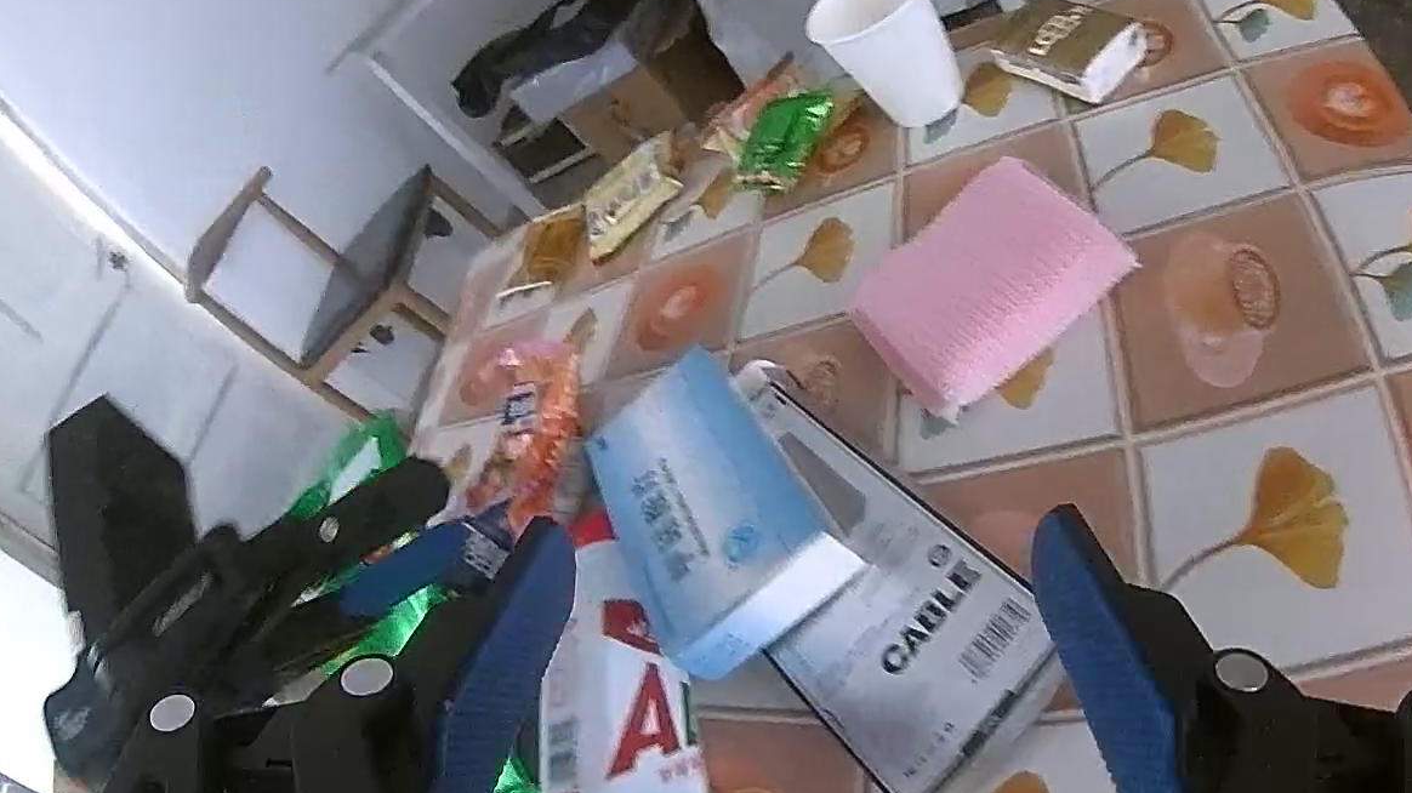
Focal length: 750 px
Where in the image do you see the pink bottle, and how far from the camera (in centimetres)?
I can't see the pink bottle here.
Find a white paper cup and give the pixel.
(x=892, y=34)
depth from camera for the small gold pack near (x=1062, y=34)
Reply in plain English.
From the viewpoint of this photo, the small gold pack near (x=1062, y=34) is 37.4 centimetres away.
Point to the tiled table.
(x=1353, y=386)
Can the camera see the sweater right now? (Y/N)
N
